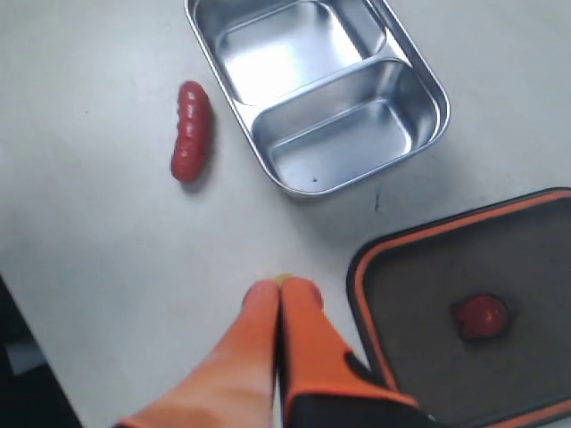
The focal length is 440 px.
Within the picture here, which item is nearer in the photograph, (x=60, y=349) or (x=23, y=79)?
(x=60, y=349)

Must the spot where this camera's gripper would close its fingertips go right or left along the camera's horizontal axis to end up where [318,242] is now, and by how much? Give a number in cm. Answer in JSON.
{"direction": "right", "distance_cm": 2.9}

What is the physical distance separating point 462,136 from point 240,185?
196 millimetres

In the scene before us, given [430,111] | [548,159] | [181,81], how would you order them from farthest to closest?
[181,81]
[548,159]
[430,111]

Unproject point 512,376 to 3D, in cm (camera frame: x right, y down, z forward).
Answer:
(16.3, 12.9, 31.7)

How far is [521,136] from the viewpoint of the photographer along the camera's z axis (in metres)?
0.378

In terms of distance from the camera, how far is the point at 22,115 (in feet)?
1.338

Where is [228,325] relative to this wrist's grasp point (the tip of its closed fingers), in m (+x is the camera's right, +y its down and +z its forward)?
(-0.042, 0.069, 0.221)

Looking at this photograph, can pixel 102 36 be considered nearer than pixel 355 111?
No

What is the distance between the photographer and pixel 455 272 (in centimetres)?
34.3

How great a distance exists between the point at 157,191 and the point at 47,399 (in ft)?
1.120

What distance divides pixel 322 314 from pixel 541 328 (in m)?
0.302

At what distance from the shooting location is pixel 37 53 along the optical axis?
428 mm

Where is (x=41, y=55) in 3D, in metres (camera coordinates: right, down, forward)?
(-0.233, -0.135, 0.427)

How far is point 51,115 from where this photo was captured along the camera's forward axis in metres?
0.406

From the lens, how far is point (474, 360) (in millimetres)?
322

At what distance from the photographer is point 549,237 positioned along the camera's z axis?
34.8cm

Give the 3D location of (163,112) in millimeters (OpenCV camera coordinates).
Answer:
(-110, -76, 402)

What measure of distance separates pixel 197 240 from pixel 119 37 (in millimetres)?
220

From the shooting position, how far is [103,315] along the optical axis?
34.9 centimetres

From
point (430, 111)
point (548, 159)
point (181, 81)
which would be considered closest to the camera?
point (430, 111)

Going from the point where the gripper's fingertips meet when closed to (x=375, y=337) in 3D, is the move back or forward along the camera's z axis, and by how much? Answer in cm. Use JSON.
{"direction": "forward", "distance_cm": 20.1}

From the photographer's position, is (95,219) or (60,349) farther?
(95,219)

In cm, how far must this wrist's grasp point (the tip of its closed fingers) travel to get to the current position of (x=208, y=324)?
24.0

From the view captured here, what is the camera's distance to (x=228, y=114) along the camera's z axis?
39.8 centimetres

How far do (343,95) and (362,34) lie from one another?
67 mm

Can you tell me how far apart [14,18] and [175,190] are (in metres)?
0.254
